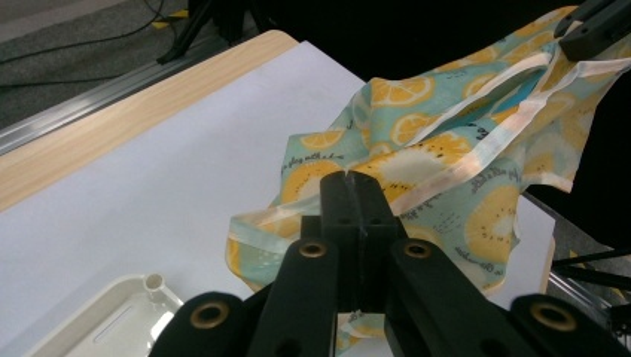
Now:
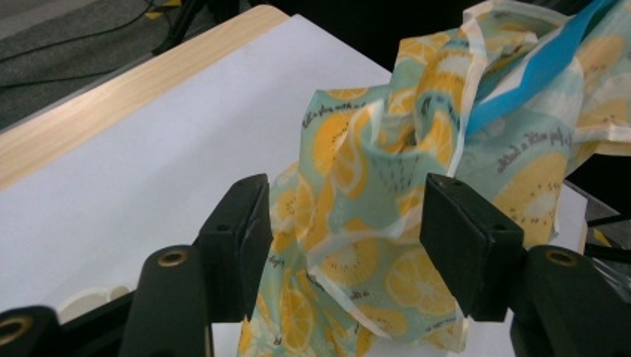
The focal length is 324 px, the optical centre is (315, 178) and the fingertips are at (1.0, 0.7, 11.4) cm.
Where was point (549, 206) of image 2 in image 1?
[510, 227]
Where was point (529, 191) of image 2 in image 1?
[495, 212]
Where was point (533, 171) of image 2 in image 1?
[497, 197]
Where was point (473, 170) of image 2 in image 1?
[454, 188]
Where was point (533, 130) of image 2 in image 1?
[496, 166]
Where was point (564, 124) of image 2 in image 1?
[518, 167]
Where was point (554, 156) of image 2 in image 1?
[511, 188]
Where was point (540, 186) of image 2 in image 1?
[503, 210]
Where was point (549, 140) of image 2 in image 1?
[508, 175]
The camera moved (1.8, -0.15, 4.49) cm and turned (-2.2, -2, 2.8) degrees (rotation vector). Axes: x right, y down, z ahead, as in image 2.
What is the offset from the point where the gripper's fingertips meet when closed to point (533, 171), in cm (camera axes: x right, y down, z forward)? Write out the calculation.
Match in image 1: (497, 197)
Lens distortion: small
Without the rotation = (497, 197) rotated by (2.2, 2, -2.8) degrees = (512, 175)
Disparity in x = 512 − 533 = -21 px
Pixels from centre = 512 − 315 = 197 px
Depth = (focal length × move right − pixels from centre × move ahead) ÷ disparity = (324 × 1.8 − 197 × 4.49) ÷ (-21) = (583.2 − 884.53) ÷ (-21) = -301.33 ÷ (-21) = 14.3 cm
Right of the camera = (x − centre x) × depth ÷ focal length = (533 − 315) × 14.3 ÷ 324 = 9.6 cm
Down from the camera = (y − centre y) × depth ÷ focal length = (171 − 178) × 14.3 ÷ 324 = -0.3 cm
Offset = (right, down, depth) − fingertips = (9.6, -0.3, 14.3) − (1.0, 0.7, 11.4) = (8.6, -1.0, 2.9) cm
If I closed now, would that point be between the fingertips? no
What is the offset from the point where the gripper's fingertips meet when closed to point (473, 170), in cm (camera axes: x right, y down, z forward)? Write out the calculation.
Match in image 1: (454, 188)
Lens distortion: small
Without the rotation = (454, 188) rotated by (2.2, 2, -2.8) degrees = (468, 168)
Disparity in x = 468 − 473 = -5 px, too small to triangulate
Depth by eye ≈ 13.4 cm
Right of the camera = (x − centre x) × depth ÷ focal length = (473 − 315) × 13.4 ÷ 324 = 6.5 cm
Down from the camera = (y − centre y) × depth ÷ focal length = (170 − 178) × 13.4 ÷ 324 = -0.3 cm
Offset = (right, down, depth) − fingertips = (6.5, -0.3, 13.4) − (1.0, 0.7, 11.4) = (5.5, -1.0, 2.0) cm
If I closed now, would that point be between the fingertips? no
